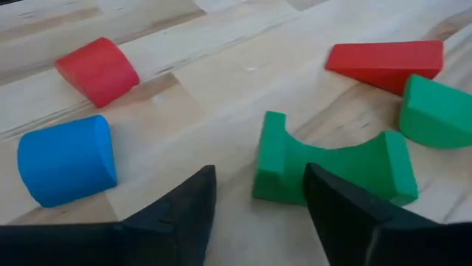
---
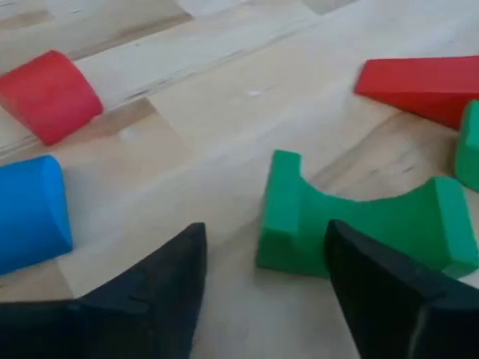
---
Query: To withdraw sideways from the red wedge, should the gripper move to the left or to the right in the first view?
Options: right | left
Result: left
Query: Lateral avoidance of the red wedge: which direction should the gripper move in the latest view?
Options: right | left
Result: left
